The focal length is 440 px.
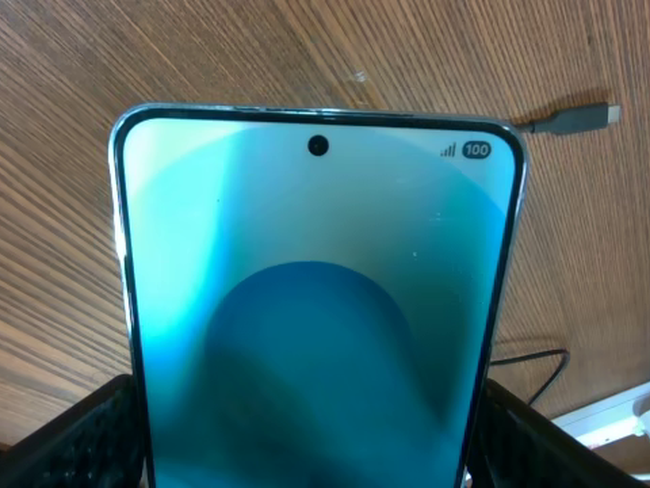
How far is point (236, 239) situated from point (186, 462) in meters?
0.055

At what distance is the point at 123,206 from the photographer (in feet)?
0.233

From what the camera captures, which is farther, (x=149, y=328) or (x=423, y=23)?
(x=423, y=23)

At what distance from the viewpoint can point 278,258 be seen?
0.244ft

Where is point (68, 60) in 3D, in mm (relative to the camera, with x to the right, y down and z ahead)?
(-94, -67, 157)

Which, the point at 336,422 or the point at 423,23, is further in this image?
the point at 423,23

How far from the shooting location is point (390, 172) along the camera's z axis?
0.069 metres

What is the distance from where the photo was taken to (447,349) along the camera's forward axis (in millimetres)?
82

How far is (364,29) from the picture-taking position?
0.558 ft

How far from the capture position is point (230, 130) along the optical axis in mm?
67

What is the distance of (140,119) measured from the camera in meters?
0.067

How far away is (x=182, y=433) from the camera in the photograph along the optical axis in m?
0.090

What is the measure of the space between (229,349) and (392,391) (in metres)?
0.032

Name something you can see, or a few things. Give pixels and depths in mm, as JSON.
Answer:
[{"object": "turquoise phone", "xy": [317, 312], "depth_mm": 79}]

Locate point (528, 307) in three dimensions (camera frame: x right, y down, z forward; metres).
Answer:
(0.142, 0.044, 0.310)

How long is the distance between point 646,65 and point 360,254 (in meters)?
0.208

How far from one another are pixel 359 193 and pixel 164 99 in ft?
0.439

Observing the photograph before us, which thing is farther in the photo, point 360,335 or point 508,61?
point 508,61
